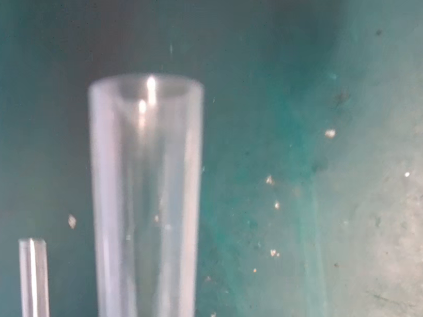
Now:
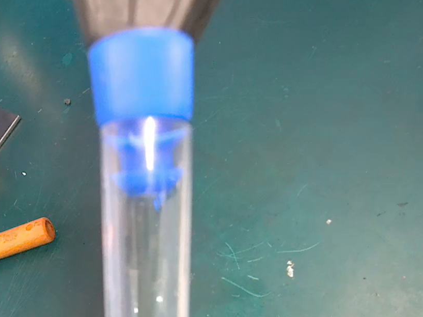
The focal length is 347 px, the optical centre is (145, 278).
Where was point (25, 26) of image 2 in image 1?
out of view
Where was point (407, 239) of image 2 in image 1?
out of view
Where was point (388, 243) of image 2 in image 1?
out of view
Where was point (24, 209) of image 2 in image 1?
out of view
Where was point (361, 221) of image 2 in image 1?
out of view
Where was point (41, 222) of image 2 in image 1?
out of view
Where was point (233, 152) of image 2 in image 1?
out of view
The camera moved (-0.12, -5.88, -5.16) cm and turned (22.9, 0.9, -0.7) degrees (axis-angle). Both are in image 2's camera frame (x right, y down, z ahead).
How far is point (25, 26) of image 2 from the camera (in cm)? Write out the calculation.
Same point in image 1: out of view, so can't triangulate
Depth: about 48.3 cm
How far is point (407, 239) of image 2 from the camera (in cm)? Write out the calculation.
Same point in image 1: out of view, so can't triangulate
Depth: about 22.6 cm
